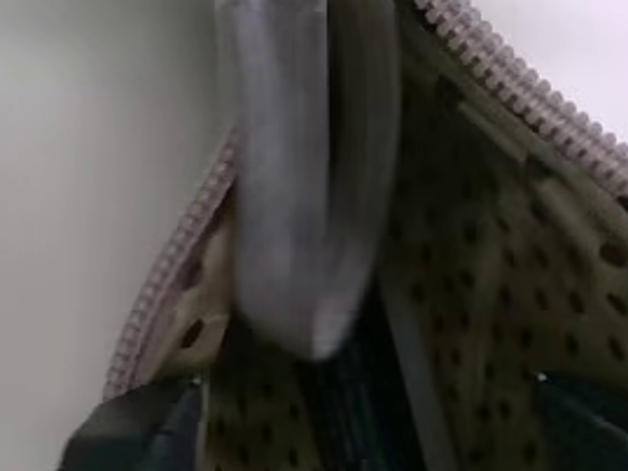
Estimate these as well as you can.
Q1. what is distance of the surface at (211,185) to the camera
A1. 11 cm

Q2. what is distance of the surface at (47,413) to the camera
A2. 15 cm

Q3. what is distance of the surface at (33,218) to the camera
A3. 15 cm

